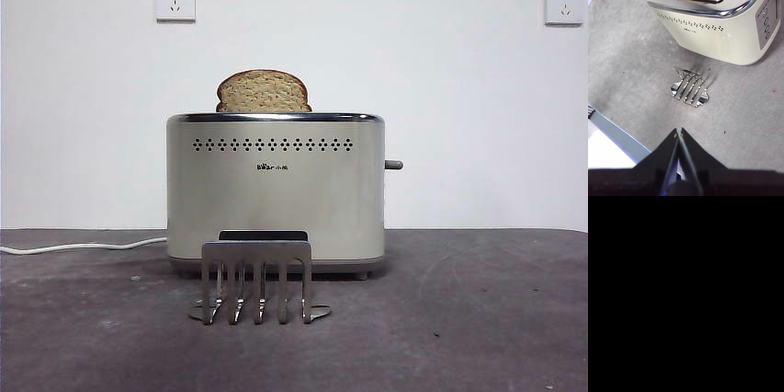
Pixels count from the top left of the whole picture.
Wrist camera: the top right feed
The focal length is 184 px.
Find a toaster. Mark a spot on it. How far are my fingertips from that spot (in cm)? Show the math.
Where the fingertips would meet: at (680, 141), depth ~ 12.3 cm
Toaster: at (725, 36), depth ~ 33.5 cm
Forward = object depth - fingertip depth = 33.5 - 12.3 = 21.2 cm
Right of the fingertips ~ 8.2 cm
Down from the fingertips ~ -13.9 cm
Distance = sqrt(forward**2 + right**2 + down**2) = sqrt(21.2**2 + 8.2**2 + (-13.9)**2) = 26.6 cm
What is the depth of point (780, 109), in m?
0.367
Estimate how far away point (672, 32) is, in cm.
45.3
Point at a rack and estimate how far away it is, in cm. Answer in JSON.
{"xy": [689, 87], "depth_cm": 47.7}
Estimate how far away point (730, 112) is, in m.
0.410
